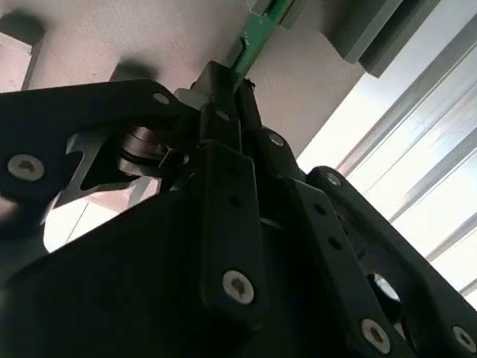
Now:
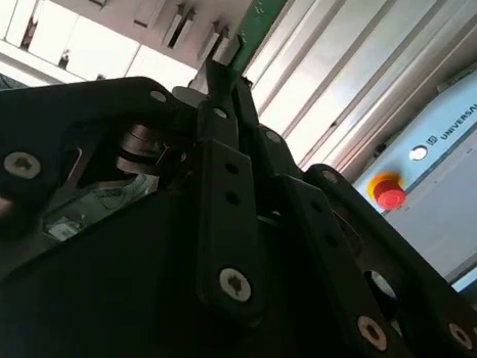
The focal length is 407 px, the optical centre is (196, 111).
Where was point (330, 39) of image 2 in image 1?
[450, 192]
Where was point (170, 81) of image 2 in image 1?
hidden
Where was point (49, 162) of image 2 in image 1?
on the gripper
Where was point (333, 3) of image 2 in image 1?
[467, 134]
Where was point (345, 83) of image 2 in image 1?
[466, 255]
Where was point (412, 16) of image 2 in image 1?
out of view
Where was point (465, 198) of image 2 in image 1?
out of view
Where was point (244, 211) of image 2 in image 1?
on the gripper
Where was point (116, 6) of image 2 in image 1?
hidden
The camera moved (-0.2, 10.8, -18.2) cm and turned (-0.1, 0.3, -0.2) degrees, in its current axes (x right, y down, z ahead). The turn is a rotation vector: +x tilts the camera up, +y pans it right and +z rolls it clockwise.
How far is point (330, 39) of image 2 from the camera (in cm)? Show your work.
In image 1: (450, 192)
Lens distortion: small
With the camera's turn undone = (450, 192) rotated by (0.1, -0.3, 0.2) degrees = (447, 192)
Parallax in y = 192 - 39 = 153 px
Pixels from centre = 192 - 111 = 81 px
Depth = (focal length * move down - pixels from centre * move ahead) / parallax = (407 * 10.8 - 81 * (-18.2)) / 153 = (4395.6 - (-1474.2)) / 153 = 5869.8 / 153 = 38.4 cm
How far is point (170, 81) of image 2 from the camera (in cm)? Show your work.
In image 1: hidden, so can't triangulate
Estimated depth: about 40.8 cm
